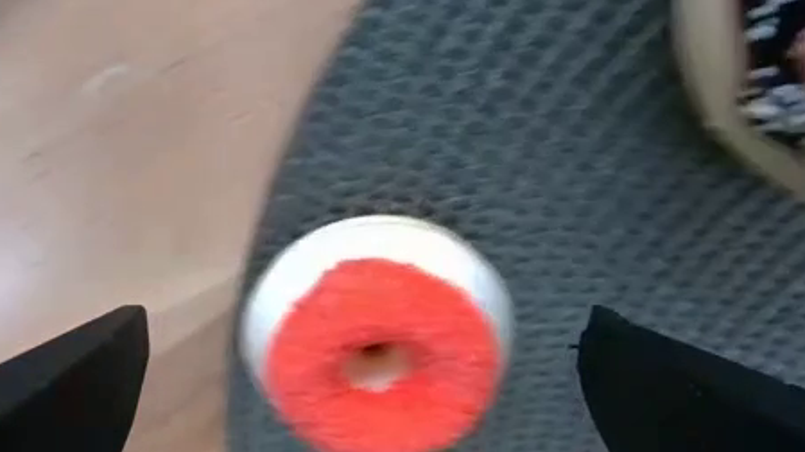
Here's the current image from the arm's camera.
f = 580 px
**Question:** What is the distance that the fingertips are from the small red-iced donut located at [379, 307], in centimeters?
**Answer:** Roughly 1.6 centimeters.

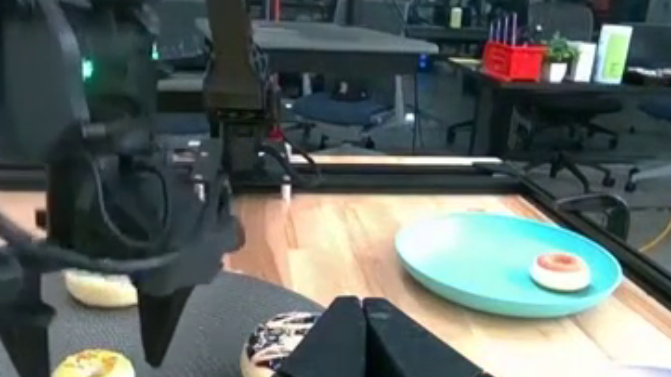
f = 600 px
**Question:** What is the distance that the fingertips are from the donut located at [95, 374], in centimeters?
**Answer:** Roughly 30.1 centimeters.

